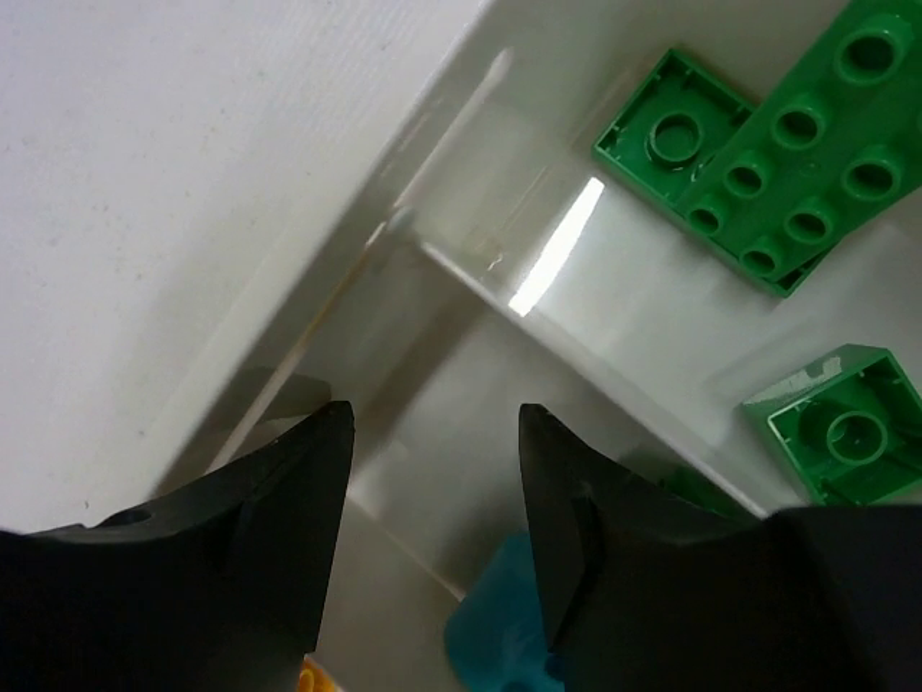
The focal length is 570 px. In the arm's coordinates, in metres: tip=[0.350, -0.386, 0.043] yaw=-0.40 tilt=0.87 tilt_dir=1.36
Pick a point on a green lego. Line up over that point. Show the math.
Green lego: at (840, 418)
Where the gripper would land: (465, 402)
Error right in the picture ≈ 0.099 m
Error up in the picture ≈ 0.000 m
Picture right, in the arm's axes = (cos(yaw), sin(yaw)) = (cos(-0.40), sin(-0.40)) = (0.921, -0.389)
Picture up, in the arm's axes = (-sin(yaw), cos(yaw)) = (0.389, 0.921)
Move = error right × picture right + error up × picture up = 0.099 × (0.921, -0.389) + 0.000 × (0.389, 0.921) = (0.091, -0.039) m
New position = tip + move = (0.350, -0.386) + (0.091, -0.039) = (0.441, -0.425) m
Distance to move = √(0.091² + (-0.039)²) = 0.099 m
Already lined up (within 0.02 m)? 0.099 ≥ 0.02, so no
